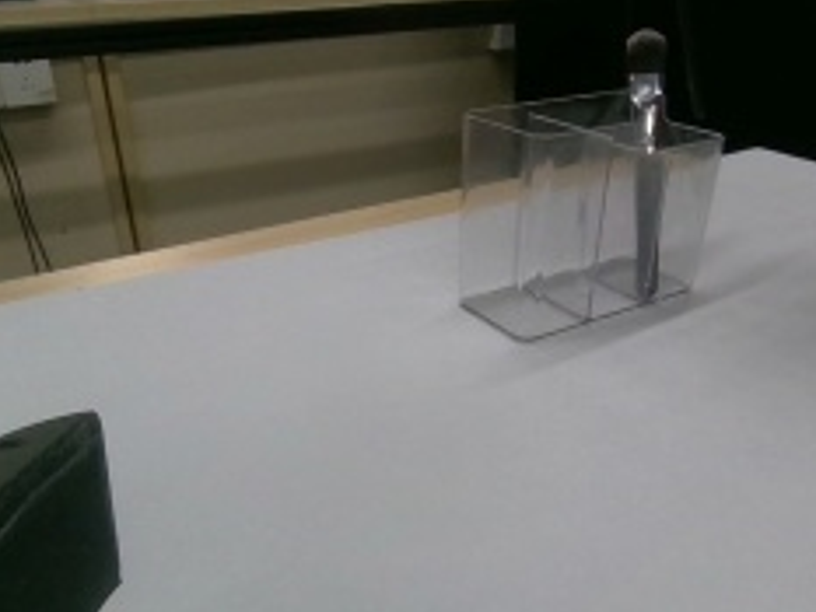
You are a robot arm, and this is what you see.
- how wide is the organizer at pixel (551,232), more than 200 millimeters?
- No.
